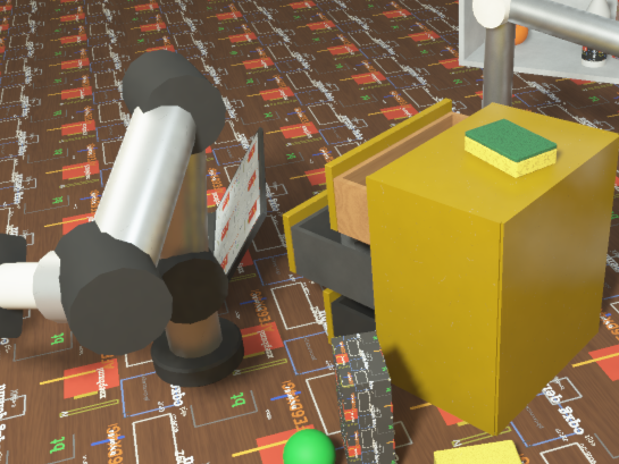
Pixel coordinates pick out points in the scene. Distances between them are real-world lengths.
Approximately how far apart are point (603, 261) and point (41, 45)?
2.09 m

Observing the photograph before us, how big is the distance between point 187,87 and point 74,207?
81.2cm

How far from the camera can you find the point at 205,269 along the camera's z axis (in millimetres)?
1161

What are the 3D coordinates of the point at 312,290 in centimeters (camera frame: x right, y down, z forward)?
(0.6, 10.0, 142.3)

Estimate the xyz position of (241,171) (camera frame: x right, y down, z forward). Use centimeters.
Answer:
(-12.5, -11.1, 157.5)

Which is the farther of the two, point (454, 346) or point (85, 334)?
point (454, 346)

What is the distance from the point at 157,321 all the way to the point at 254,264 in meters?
0.62

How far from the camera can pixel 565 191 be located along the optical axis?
1014 millimetres

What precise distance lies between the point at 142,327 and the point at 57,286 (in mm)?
99

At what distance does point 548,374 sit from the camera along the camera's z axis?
3.791 ft

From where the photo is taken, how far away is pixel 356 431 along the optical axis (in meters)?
1.00

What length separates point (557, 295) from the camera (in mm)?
1094

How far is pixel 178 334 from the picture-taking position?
1.22 m

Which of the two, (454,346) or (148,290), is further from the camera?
(454,346)

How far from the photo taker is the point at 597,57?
2117 millimetres

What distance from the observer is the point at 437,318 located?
106.8cm
